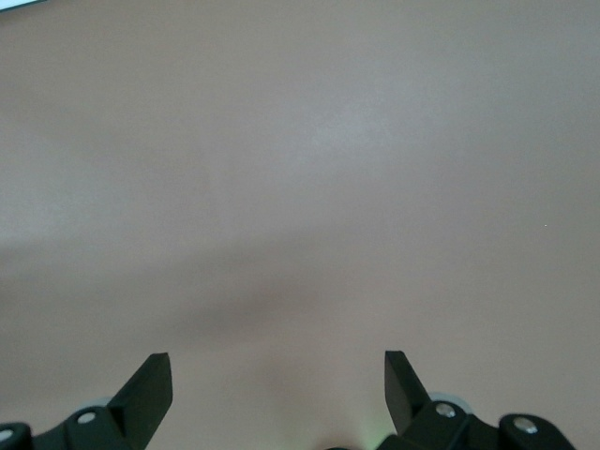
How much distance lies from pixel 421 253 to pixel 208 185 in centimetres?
40.6

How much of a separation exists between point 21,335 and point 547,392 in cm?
103.4

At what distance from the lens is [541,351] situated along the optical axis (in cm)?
68.4

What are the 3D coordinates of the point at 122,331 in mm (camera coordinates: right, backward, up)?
(-349, -699, -204)

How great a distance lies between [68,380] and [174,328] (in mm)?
247

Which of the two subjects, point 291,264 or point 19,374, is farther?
point 19,374

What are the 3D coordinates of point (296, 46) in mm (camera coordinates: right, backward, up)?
(-10, -615, 307)

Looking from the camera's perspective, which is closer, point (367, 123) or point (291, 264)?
point (367, 123)

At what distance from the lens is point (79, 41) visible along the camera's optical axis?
0.622 metres

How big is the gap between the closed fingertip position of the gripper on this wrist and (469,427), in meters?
0.086

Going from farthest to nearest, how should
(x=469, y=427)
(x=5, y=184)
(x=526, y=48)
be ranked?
1. (x=5, y=184)
2. (x=526, y=48)
3. (x=469, y=427)

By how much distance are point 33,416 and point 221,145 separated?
2.203 ft

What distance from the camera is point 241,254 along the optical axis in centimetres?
67.2

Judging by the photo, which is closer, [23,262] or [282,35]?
[282,35]

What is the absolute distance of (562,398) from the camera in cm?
69.7

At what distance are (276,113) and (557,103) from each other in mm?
484

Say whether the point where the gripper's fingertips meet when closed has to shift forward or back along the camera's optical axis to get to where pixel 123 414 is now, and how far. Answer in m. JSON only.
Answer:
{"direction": "back", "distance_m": 0.050}

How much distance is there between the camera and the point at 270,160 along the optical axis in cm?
64.5

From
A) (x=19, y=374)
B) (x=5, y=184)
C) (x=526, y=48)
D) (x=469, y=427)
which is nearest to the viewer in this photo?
(x=469, y=427)

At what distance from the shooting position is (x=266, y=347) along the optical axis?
2.288 feet

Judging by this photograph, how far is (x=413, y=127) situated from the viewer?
24.81 inches

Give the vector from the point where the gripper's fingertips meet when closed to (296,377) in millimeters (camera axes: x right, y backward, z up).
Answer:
(0, -541, -234)

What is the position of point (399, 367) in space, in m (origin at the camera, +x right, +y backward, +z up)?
(0.036, -0.132, -0.051)

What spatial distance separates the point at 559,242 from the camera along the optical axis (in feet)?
2.140

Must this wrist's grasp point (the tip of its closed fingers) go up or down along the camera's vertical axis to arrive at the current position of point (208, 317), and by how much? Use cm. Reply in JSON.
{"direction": "down", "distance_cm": 11.4}

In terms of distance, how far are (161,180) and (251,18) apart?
12.64 inches

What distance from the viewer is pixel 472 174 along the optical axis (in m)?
0.639
